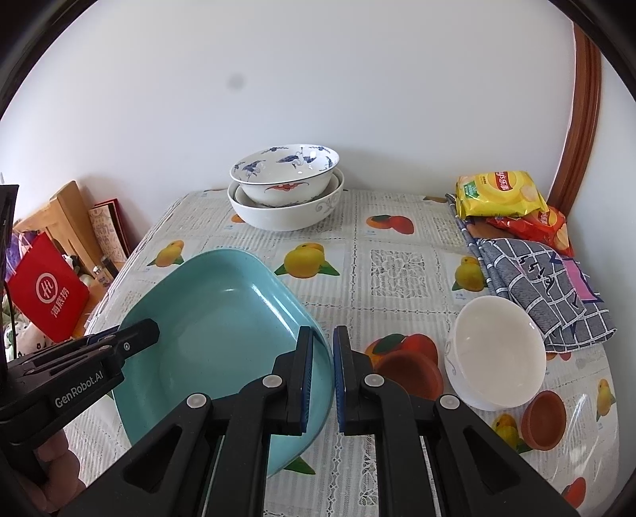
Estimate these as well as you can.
(1) How do the spot at pixel [518, 172] and the spot at pixel [241, 280] compare, which is closer to the camera?
Solution: spot at pixel [241, 280]
(2) From the camera, how far is the spot at pixel [511, 328] (cm)? A rough figure will do.
Solution: 21
(3) Report the depth value at the spot at pixel [438, 412]. Report lengths in cm. A rough figure will do.
Solution: 6
(4) How far off is the spot at pixel [438, 412] from the spot at pixel [135, 343] (cm)? A rough figure will do.
Solution: 17
(5) What is the distance between the camera and the spot at pixel [277, 67] (cm)? A rough figure will do.
Solution: 33
(6) Is the distance from the camera to the spot at pixel [135, 343] smaller than the distance from the camera to the spot at pixel [328, 123]? Answer yes or no.
Solution: yes
(7) How much is the distance from the spot at pixel [328, 123] to the spot at pixel [518, 172] (cm)? A rough figure will do.
Solution: 38
